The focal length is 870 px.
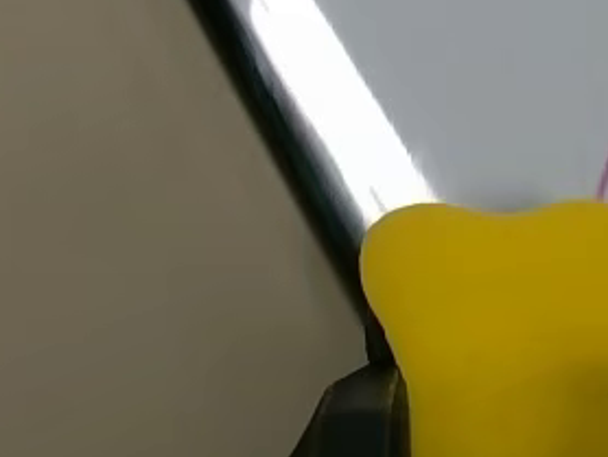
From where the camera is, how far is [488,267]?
3.78 inches

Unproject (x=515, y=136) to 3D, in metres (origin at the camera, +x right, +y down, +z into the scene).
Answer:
(0.031, -0.014, 0.127)

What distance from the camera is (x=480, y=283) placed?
0.095 m

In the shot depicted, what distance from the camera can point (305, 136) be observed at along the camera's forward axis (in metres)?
0.128

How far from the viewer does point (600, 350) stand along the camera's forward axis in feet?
0.296

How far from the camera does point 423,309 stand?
3.71 inches

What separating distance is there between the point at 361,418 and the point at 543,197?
0.060m

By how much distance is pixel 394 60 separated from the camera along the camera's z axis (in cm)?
13.1

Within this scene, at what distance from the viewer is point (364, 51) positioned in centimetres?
13.1

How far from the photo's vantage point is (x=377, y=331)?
0.097 metres

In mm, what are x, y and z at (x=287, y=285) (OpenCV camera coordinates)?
(-2, 8, 119)

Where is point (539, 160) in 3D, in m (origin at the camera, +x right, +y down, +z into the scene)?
(0.035, -0.010, 0.126)

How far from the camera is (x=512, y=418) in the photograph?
0.087 m
